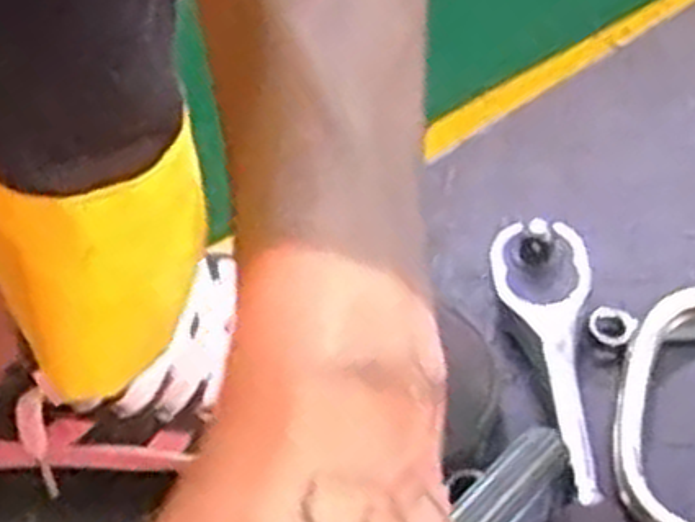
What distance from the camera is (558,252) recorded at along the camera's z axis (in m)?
0.491

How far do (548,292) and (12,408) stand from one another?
0.212 m

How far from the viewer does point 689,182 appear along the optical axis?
544mm

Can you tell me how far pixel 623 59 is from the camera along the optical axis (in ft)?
1.980

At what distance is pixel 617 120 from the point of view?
580mm

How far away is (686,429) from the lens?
453 mm

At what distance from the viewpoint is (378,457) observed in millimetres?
251

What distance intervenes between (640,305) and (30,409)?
0.807ft

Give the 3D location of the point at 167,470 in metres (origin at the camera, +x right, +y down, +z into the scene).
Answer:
(-0.064, 0.076, 0.435)

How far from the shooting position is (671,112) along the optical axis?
0.580 m

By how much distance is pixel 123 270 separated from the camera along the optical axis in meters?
0.236

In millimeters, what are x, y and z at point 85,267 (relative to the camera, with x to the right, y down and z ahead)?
(-49, 1, 230)

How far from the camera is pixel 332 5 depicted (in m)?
0.295

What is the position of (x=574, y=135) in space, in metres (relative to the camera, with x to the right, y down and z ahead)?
(0.111, -0.061, 0.572)

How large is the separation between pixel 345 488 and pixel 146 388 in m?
0.186
